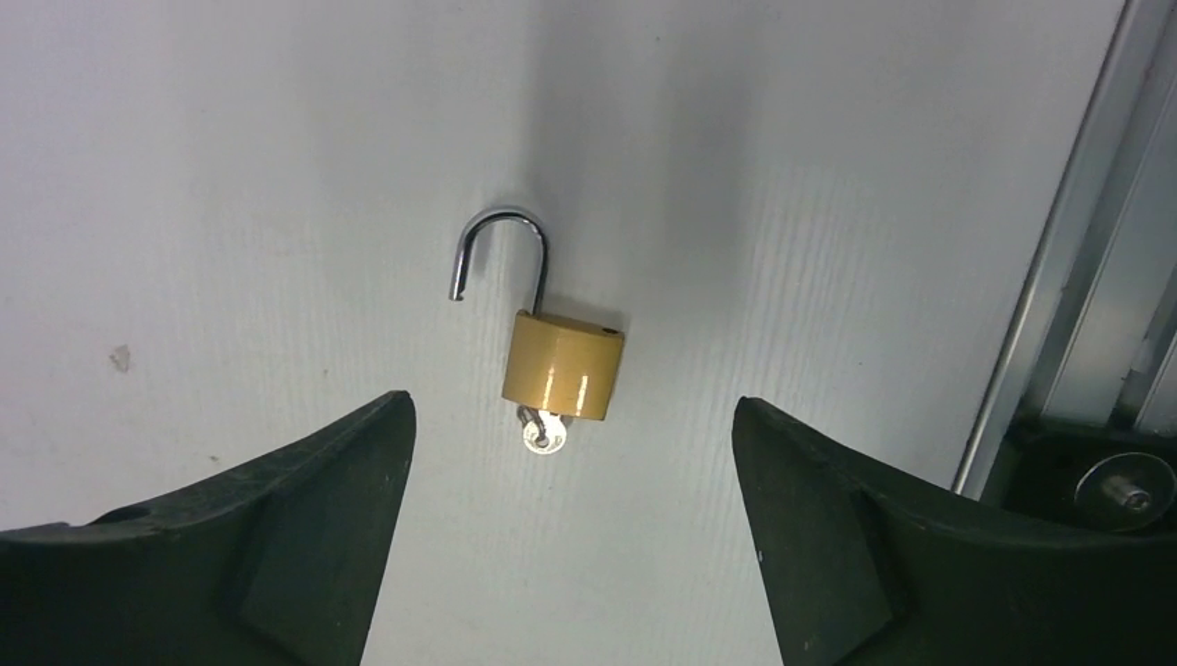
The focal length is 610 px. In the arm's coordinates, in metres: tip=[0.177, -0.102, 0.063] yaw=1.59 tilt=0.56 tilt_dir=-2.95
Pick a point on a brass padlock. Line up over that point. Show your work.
Brass padlock: at (565, 350)
Where the gripper would land: (590, 339)
Gap right in the image ≈ -0.008 m
Gap up in the image ≈ -0.004 m
Image right, in the arm's axes = (cos(yaw), sin(yaw)) = (cos(1.59), sin(1.59)) = (-0.019, 1.000)
Image up, in the arm's axes = (-sin(yaw), cos(yaw)) = (-1.000, -0.019)
Move = gap right * image right + gap up * image up = -0.008 * (-0.019, 1.000) + (-0.004) * (-1.000, -0.019) = (0.004, -0.008) m
New position = tip + move = (0.177, -0.102) + (0.004, -0.008) = (0.181, -0.110) m
Distance to move = sqrt(0.004^2 + (-0.008)^2) = 0.009 m
Lined up to begin with (within 0.02 m)? 0.009 < 0.02, so yes
